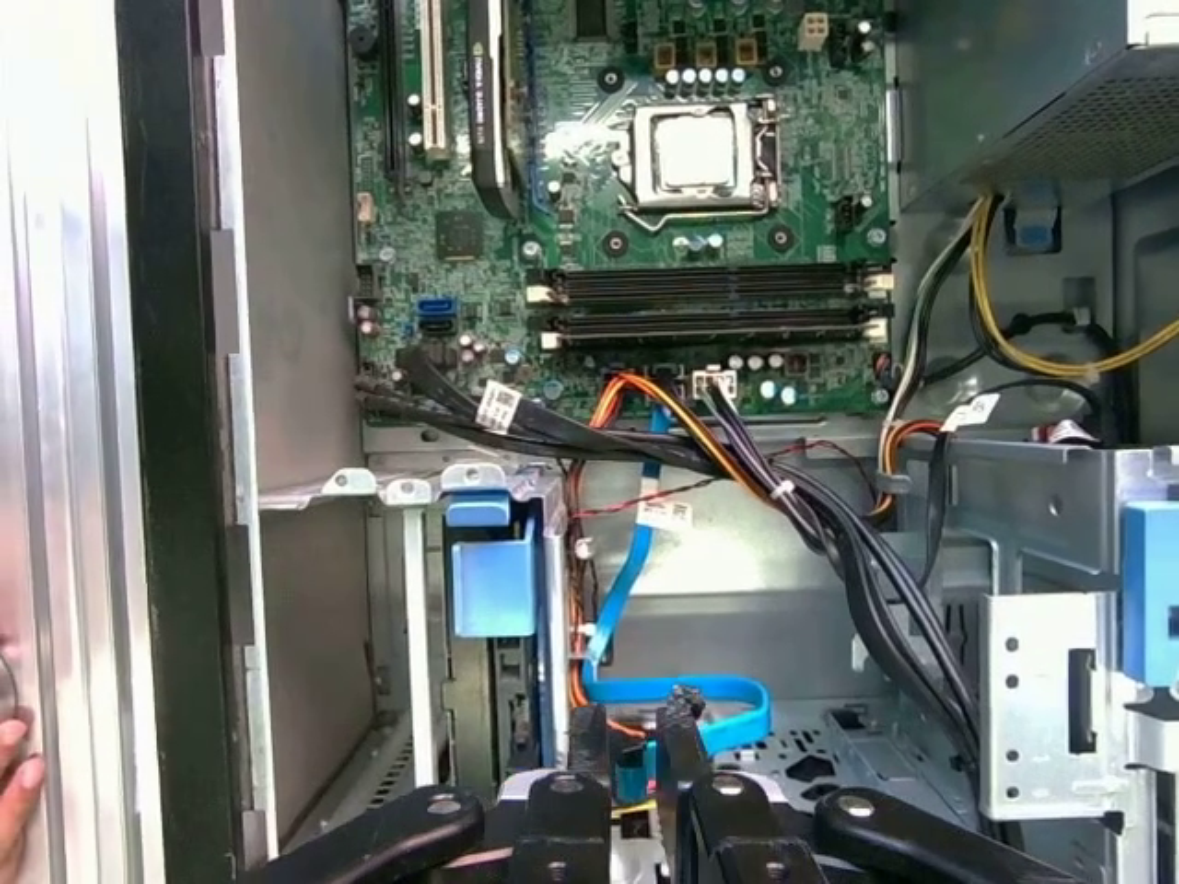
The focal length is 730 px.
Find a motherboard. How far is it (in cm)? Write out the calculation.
Position in the image: (608, 188)
Edge pixels: (356, 209), (888, 209)
Apparent span = 888 - 356 = 532 px
Physical span ~ 24.2 cm
Depth = focal length * physical span / apparent span = 730 * 24.2 / 532 = 33.2 cm
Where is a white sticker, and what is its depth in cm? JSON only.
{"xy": [501, 400], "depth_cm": 26.4}
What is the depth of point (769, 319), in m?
0.325
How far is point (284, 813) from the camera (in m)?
0.237
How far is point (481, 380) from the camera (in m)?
0.333
